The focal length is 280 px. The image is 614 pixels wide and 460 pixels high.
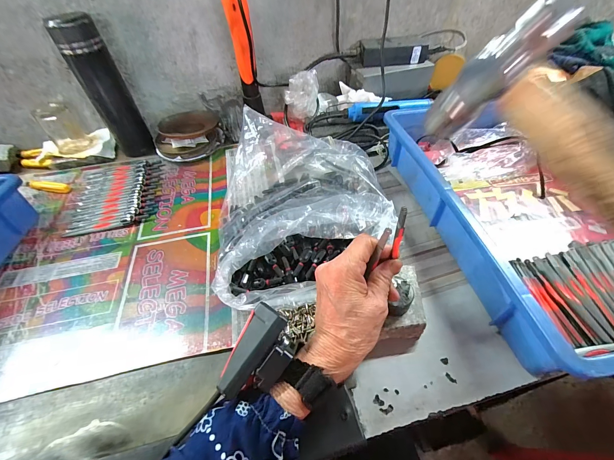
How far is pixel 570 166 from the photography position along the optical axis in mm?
102

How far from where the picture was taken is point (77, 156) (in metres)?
0.529

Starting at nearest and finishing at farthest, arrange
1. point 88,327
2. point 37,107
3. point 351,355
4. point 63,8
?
point 351,355
point 88,327
point 63,8
point 37,107

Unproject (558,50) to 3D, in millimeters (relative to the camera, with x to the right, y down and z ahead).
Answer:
(558, -398, 615)

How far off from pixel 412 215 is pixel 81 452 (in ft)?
1.522

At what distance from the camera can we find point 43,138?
0.551m

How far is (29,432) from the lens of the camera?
0.256 m

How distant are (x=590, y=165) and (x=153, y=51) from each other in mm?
637

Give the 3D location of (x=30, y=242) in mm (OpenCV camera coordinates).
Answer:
(-414, 18, 415)

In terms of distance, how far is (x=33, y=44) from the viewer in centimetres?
46.2

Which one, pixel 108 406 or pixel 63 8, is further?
pixel 63 8

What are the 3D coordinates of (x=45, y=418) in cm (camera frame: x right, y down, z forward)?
(-24.9, 18.0, 26.4)

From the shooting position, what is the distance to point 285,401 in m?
0.203

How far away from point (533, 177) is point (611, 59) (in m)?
0.421

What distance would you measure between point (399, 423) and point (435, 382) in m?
0.055

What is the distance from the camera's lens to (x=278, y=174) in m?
0.495

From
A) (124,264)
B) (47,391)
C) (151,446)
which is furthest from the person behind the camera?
(124,264)

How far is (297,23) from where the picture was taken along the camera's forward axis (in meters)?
0.538

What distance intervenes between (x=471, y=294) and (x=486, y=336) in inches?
1.97

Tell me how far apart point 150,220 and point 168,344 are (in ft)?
0.705

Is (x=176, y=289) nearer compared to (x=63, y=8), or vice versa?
(x=176, y=289)

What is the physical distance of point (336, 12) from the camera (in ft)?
1.737

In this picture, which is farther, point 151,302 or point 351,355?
point 151,302
